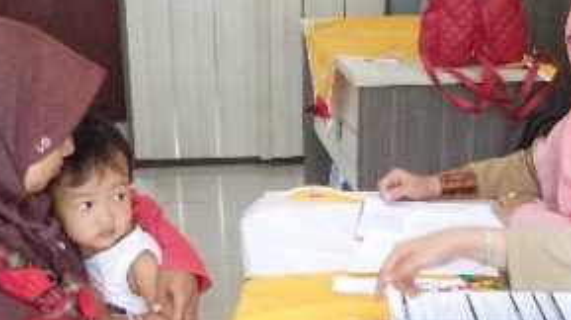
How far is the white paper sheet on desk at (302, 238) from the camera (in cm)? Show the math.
Opposite edges: (239, 232), (357, 232)
Physical span ≈ 20.2 cm
Apparent span = 357 - 239 = 118 px
Focal length ≈ 1020 px
Depth = focal length × physical span / apparent span = 1020 × 20.2 / 118 = 174.6 cm
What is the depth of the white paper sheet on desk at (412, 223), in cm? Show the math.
Opposite edges: (358, 219), (501, 225)
Physical span ≈ 25.6 cm
Apparent span = √((501 - 358)² + (225 - 219)²) = 143 px
Depth = focal length × physical span / apparent span = 1020 × 25.6 / 143 = 182.6 cm
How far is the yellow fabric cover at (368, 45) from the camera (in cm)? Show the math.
Opposite edges: (306, 56), (419, 56)
Physical span ≈ 38.7 cm
Apparent span = 419 - 306 = 113 px
Depth = focal length × physical span / apparent span = 1020 × 38.7 / 113 = 349.3 cm
